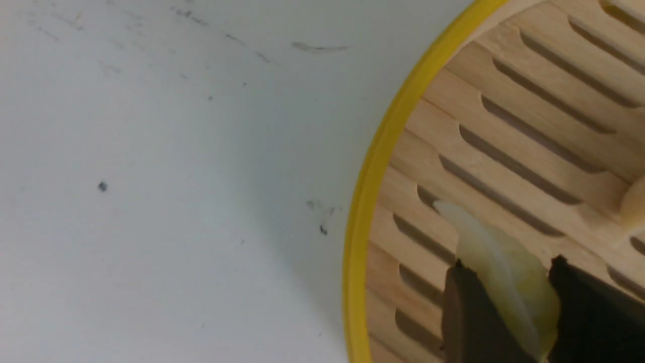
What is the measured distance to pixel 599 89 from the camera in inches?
6.54

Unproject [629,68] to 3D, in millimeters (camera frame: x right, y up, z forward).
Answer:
(107, 44, 165)

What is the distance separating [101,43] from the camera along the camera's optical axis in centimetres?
21.8

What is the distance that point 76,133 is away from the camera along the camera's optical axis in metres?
0.22

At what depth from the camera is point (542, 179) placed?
167mm

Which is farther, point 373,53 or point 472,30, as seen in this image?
point 373,53

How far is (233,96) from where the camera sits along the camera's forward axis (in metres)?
0.21

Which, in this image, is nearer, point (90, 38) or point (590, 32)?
point (590, 32)

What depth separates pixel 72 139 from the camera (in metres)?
0.22

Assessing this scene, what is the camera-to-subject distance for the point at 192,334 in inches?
8.13

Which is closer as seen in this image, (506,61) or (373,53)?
(506,61)

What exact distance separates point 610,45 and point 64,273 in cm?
24.6

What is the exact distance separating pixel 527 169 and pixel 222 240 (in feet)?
0.43

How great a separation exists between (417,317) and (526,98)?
0.09 metres

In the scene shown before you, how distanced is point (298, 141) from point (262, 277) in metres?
0.06

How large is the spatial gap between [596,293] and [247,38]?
17.5 cm

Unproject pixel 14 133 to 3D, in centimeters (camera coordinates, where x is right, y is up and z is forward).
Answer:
(-15.1, 2.7, 21.8)

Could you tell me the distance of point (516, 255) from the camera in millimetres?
118

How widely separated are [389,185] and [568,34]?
0.09 m

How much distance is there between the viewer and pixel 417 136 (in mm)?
171

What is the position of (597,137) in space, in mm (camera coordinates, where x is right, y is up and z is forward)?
(96, 19, 166)
